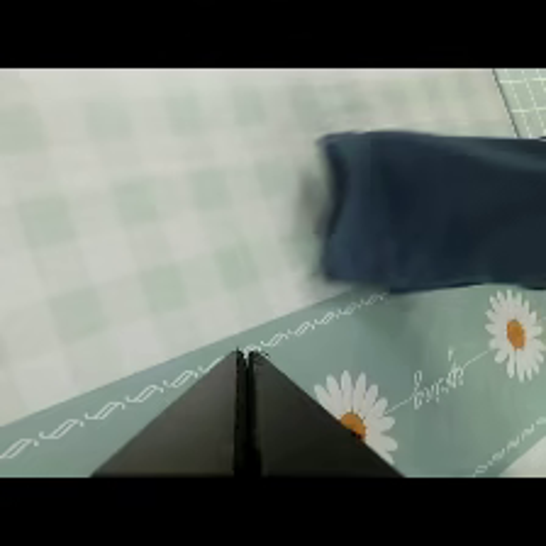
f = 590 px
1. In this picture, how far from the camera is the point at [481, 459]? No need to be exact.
Its depth is about 66 centimeters.
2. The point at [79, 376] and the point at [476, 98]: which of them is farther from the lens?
My answer is the point at [476, 98].
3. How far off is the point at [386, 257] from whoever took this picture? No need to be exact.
It's about 61 centimeters away.
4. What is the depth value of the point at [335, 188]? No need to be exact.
Its depth is about 62 centimeters.
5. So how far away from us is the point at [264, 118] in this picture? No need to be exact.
Depth: 61 centimeters.
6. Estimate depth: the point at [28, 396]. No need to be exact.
It's 42 centimeters away.
